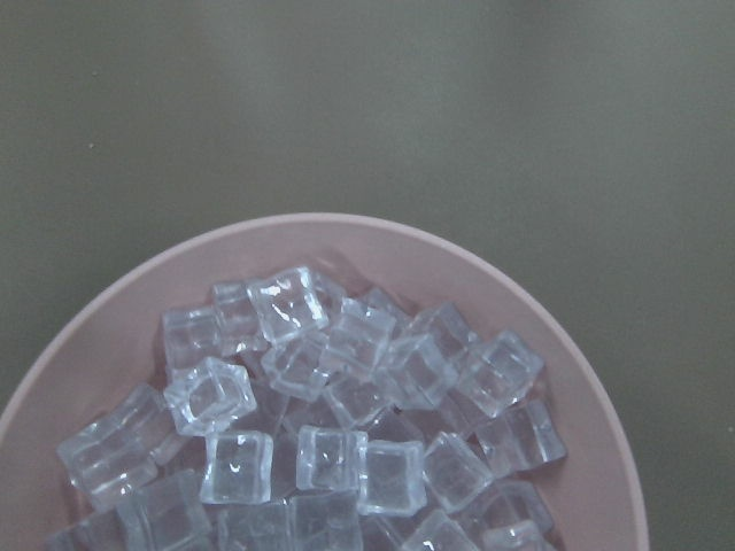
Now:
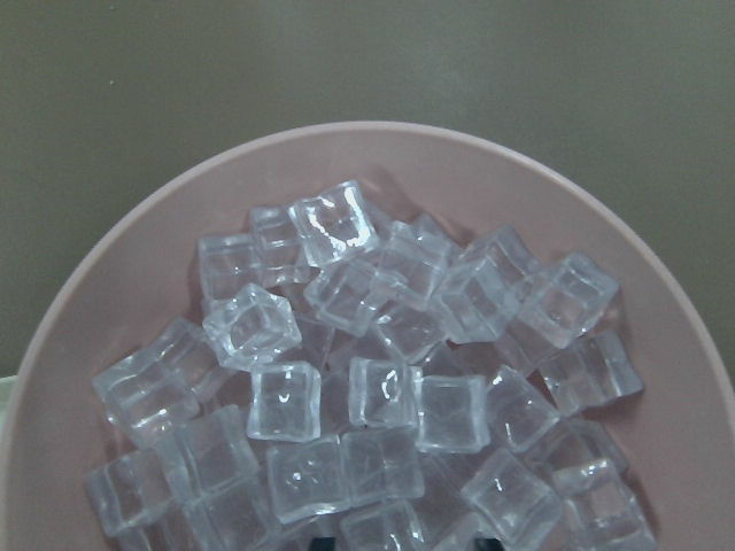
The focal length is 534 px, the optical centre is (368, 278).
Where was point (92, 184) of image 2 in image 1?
[68, 241]
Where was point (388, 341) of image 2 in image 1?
[340, 405]
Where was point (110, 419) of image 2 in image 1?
[73, 482]
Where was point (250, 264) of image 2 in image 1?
[211, 335]
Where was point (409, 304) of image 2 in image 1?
[356, 375]
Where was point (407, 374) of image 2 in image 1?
[350, 442]
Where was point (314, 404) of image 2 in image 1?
[264, 468]
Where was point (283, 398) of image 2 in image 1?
[234, 468]
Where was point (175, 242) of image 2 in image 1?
[140, 317]
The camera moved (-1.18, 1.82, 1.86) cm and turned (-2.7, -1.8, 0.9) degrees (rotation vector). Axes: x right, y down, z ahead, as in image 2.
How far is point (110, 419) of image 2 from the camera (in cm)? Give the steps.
In image 1: (73, 482)
Lens distortion: small
Without the rotation = (73, 482) rotated by (2.7, 1.8, -0.9) degrees = (102, 455)
Disparity in y = 455 − 419 = 36 px
Pixels from centre = 455 − 278 = 177 px
Depth = (focal length × move down − pixels from centre × move ahead) / disparity = (534 × 1.82 − 177 × 1.86) / 36 = (971.88 − 329.22) / 36 = 642.66 / 36 = 17.9 cm
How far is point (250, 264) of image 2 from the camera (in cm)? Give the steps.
In image 1: (211, 335)
Lens distortion: small
Without the rotation = (211, 335) rotated by (2.7, 1.8, -0.9) degrees = (230, 312)
Disparity in y = 312 − 264 = 48 px
Pixels from centre = 312 − 278 = 34 px
Depth = (focal length × move down − pixels from centre × move ahead) / disparity = (534 × 1.82 − 34 × 1.86) / 48 = (971.88 − 63.24) / 48 = 908.64 / 48 = 18.9 cm
